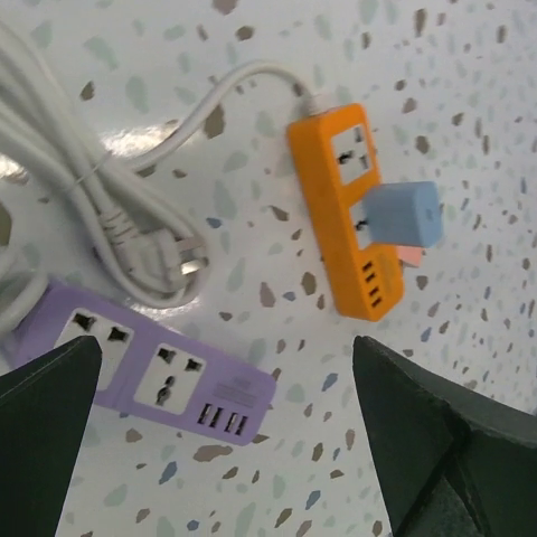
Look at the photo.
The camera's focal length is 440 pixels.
Query: Someone sharing the camera's viewpoint is told to glance toward the light blue adapter. With 12 o'clock straight ahead, should they glance nearer 9 o'clock or 3 o'clock?
Result: 3 o'clock
Query: Suppose the purple power strip got nudged directly away from the light blue adapter. Would it move to the right or left in the image?
Result: Left
Query: To get rid of the purple power strip with a single half-width crop, which side should I cut away, right or left?
Result: Left
